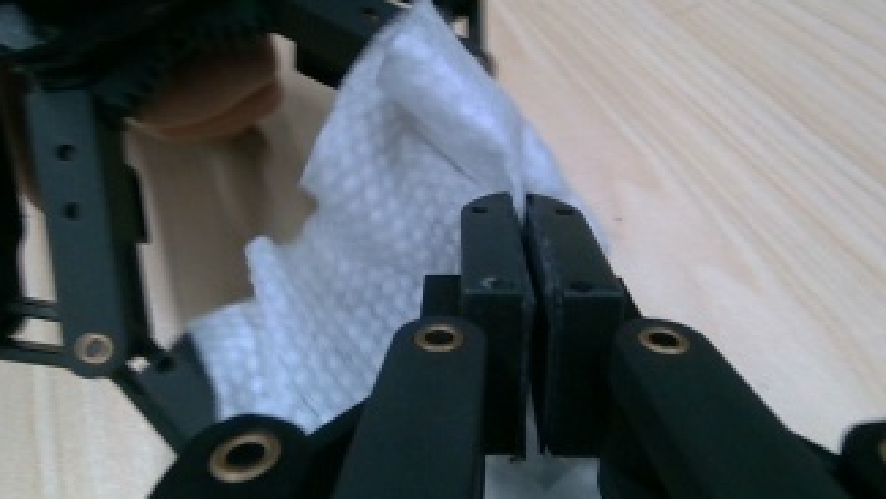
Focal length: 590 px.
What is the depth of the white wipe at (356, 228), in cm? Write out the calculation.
Actual span ≈ 6.5 cm
Edge pixels: (204, 367), (503, 95)
Span in the image = √((503 - 204)² + (367 - 95)²) = 404 px
Distance from the camera = focal length · actual span / span in the image = 590 · 6.5 / 404 = 9.5 cm
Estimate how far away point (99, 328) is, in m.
0.098
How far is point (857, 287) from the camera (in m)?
0.155
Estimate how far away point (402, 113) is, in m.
0.101
